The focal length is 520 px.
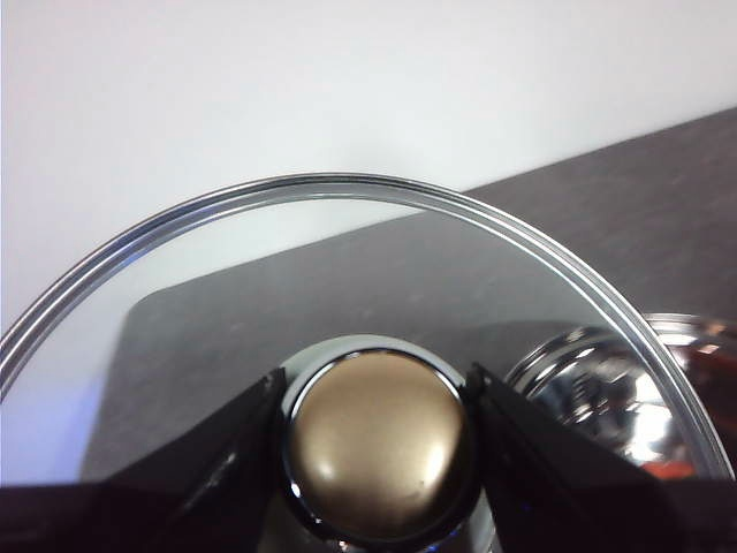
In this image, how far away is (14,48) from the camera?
61.6 cm

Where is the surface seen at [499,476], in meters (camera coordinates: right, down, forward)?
(0.024, 0.040, 0.105)

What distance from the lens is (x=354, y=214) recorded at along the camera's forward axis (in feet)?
2.752

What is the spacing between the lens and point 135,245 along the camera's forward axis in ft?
0.489

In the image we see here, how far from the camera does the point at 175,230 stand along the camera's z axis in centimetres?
15.2

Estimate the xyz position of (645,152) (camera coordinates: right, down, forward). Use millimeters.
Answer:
(413, -192, 810)

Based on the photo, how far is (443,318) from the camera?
65.8cm

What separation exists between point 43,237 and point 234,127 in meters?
0.331

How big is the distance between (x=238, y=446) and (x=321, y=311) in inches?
24.90

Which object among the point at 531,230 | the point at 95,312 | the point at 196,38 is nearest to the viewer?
the point at 531,230

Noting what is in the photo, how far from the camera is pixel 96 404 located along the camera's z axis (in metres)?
0.702

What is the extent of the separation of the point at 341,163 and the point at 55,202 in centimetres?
40.4

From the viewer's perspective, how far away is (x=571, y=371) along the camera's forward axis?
1.343ft

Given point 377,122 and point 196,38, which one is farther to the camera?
point 377,122

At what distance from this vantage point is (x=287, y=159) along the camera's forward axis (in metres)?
0.756

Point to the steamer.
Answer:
(622, 393)

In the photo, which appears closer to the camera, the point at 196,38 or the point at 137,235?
the point at 137,235

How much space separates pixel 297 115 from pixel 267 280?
0.251 m

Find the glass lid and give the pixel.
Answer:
(347, 265)
